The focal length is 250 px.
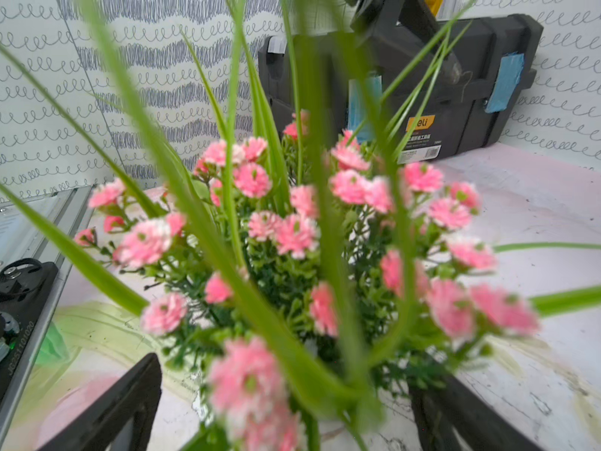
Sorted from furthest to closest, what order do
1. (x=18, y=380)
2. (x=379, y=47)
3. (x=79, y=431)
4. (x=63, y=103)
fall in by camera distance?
1. (x=63, y=103)
2. (x=18, y=380)
3. (x=379, y=47)
4. (x=79, y=431)

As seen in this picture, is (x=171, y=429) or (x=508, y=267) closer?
(x=171, y=429)

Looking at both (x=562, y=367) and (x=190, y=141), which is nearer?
(x=562, y=367)

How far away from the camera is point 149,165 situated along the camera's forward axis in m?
0.44

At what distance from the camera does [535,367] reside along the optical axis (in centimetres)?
18.6

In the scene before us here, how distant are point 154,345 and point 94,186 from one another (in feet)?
1.19

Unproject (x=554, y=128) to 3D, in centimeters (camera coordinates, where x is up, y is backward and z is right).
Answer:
(15.3, -46.3, 42.9)

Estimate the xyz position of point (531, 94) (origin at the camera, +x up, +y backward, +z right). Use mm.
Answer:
(214, -477, 404)

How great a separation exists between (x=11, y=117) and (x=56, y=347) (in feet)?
1.15

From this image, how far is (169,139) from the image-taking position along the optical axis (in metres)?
0.43

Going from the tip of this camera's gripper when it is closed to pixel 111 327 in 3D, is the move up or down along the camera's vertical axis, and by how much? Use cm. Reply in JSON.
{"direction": "down", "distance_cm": 3.2}

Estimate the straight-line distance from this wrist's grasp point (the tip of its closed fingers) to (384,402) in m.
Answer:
0.11

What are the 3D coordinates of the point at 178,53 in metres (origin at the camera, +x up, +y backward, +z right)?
(0.253, -0.378, -0.194)

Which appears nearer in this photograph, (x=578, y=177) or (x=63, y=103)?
(x=63, y=103)

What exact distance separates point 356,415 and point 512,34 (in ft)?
1.67

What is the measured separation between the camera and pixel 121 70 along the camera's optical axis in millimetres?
357

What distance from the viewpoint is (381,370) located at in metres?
0.07

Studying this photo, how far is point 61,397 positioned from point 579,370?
0.35m

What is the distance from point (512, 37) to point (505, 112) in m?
0.11

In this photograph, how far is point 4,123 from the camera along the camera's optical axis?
0.33 metres

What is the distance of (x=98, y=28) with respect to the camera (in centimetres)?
32.4

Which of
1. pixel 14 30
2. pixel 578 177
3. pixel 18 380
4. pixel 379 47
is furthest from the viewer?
pixel 578 177

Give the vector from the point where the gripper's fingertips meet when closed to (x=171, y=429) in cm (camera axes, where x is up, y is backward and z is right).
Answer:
(-6.8, -5.6, -7.3)

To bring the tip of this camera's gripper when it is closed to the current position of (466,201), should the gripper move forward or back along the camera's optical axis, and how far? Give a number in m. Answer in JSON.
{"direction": "back", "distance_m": 0.027}

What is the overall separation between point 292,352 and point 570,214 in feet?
1.37

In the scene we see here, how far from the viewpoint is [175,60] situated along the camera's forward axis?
1.250 feet

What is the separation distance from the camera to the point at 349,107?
1.002 feet
